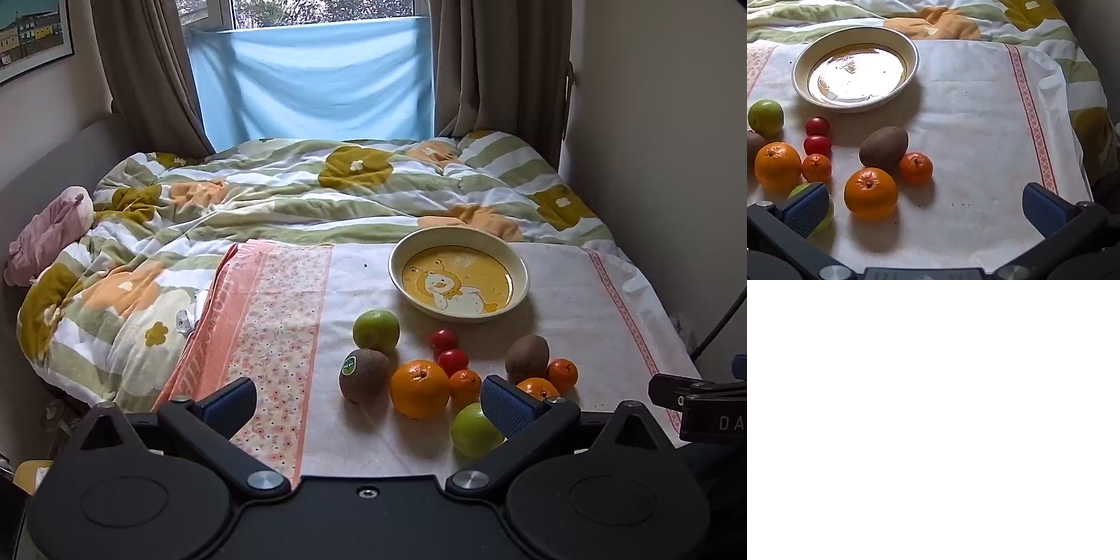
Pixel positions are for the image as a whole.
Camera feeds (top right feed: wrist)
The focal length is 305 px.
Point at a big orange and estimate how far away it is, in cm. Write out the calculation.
Location: (871, 193)
Opposite edges: (843, 193), (898, 196)
Size in the image = √((898 - 843)² + (196 - 193)²) = 55 px
Actual size ≈ 5.9 cm
Depth = focal length · actual size / size in the image = 305 · 5.9 / 55 = 32.7 cm
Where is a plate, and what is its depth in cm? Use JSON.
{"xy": [805, 67], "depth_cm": 47.6}
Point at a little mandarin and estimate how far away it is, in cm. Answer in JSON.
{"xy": [816, 167], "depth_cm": 34.0}
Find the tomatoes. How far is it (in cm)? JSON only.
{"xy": [817, 126], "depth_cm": 38.9}
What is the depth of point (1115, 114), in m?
0.916
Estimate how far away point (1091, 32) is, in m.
1.050
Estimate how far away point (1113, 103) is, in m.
0.932
